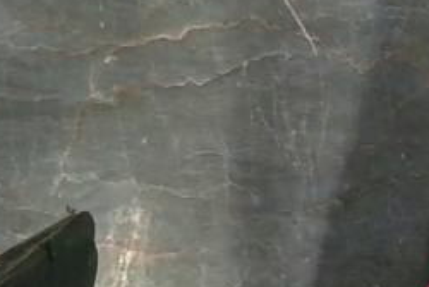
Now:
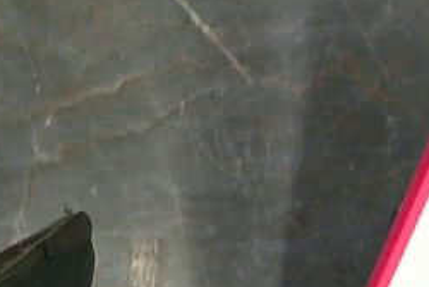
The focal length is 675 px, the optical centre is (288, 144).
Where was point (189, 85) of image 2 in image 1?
[255, 45]
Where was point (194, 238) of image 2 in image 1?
[238, 205]
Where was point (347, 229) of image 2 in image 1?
[390, 220]
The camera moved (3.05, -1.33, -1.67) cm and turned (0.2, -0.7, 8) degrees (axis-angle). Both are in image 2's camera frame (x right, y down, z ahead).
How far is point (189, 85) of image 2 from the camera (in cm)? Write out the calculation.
Match in image 1: (255, 45)
Lens distortion: small
With the camera's turn undone = (255, 45) rotated by (-0.2, 0.7, -8) degrees = (250, 52)
Parallax in x = 250 - 189 = 61 px
Pixels from centre = 250 - 288 = -38 px
Depth = (focal length · move right - pixels from centre · move ahead) / parallax = (675 · 3.05 - (-38) · (-1.67)) / 61 = (2058.75 - 63.46) / 61 = 1995.29 / 61 = 32.7 cm
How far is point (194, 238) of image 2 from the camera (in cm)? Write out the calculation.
Match in image 1: (238, 205)
Lens distortion: small
With the camera's turn undone = (238, 205) rotated by (-0.2, 0.7, -8) degrees = (255, 213)
Parallax in x = 255 - 194 = 61 px
Pixels from centre = 255 - 288 = -33 px
Depth = (focal length · move right - pixels from centre · move ahead) / parallax = (675 · 3.05 - (-33) · (-1.67)) / 61 = (2058.75 - 55.11) / 61 = 2003.64 / 61 = 32.8 cm
